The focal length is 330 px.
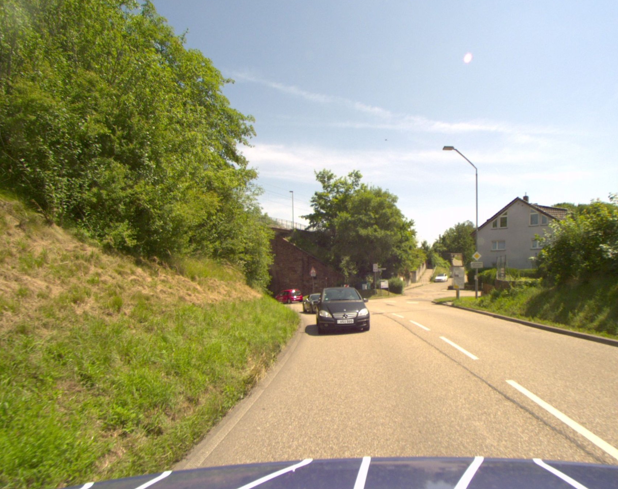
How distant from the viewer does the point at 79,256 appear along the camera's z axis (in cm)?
699

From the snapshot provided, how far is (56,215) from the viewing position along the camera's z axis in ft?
23.0

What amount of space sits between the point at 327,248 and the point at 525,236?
82.1ft

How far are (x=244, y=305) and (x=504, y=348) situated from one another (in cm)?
776

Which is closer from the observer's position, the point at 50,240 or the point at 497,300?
the point at 50,240

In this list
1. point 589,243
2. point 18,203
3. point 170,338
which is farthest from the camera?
point 589,243

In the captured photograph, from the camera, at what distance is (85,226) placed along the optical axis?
7567 millimetres

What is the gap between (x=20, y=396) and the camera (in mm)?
3264

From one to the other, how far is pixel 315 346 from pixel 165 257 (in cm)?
440

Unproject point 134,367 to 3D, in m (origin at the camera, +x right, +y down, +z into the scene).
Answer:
(-2.08, 1.53, 4.36)

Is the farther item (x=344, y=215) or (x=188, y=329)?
(x=344, y=215)

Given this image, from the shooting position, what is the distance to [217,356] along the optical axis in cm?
565

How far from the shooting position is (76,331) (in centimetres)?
459

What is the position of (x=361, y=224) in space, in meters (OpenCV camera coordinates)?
(5.76, -2.04, 34.95)

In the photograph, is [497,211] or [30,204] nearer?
[30,204]

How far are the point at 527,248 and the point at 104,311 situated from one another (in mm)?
43345

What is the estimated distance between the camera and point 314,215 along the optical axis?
45022 mm

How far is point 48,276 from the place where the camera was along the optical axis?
5.67 meters

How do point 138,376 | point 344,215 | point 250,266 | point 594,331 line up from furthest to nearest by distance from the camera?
point 344,215 → point 250,266 → point 594,331 → point 138,376

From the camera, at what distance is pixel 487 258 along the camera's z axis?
132ft

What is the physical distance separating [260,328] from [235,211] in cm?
843

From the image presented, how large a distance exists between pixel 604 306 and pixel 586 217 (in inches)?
148

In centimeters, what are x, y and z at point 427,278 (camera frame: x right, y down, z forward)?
(2384, 661, 6282)
